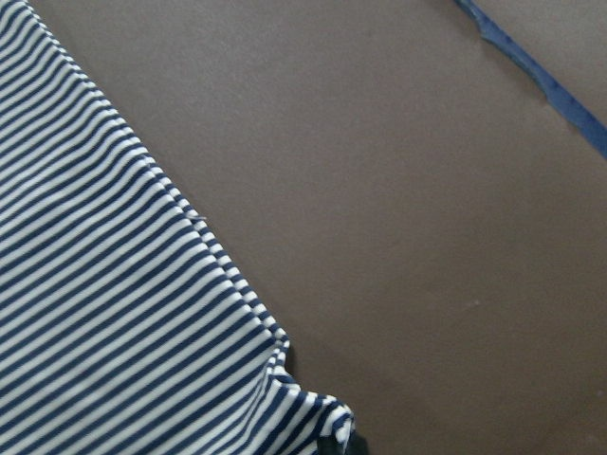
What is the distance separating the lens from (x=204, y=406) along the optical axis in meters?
0.18

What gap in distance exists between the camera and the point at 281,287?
0.639ft

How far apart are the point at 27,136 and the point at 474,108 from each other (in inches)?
8.82

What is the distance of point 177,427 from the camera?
17.8 cm

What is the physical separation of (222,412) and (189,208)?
9.2 cm

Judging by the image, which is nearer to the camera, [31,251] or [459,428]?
[459,428]

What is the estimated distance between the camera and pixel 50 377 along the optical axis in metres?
0.20

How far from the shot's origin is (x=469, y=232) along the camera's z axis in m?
0.19

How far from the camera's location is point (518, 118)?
20.2 centimetres

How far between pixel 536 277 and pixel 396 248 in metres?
0.06

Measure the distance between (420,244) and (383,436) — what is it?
0.08 metres

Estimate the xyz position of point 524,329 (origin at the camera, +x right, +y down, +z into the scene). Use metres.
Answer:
(0.091, 0.043, 0.181)

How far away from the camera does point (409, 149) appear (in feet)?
0.67

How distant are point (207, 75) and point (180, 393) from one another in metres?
0.15

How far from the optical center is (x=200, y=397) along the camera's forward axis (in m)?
0.18

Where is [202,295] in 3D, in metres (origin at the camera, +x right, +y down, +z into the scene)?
(-0.045, 0.031, 0.193)

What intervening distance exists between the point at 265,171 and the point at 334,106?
1.82 inches

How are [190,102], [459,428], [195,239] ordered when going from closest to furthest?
1. [459,428]
2. [195,239]
3. [190,102]

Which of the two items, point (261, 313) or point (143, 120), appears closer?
point (261, 313)

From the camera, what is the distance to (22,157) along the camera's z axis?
0.22 m

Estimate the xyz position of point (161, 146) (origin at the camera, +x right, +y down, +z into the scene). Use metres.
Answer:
(-0.071, -0.039, 0.217)

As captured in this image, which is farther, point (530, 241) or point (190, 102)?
point (190, 102)

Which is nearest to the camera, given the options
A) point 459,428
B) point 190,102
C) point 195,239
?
point 459,428
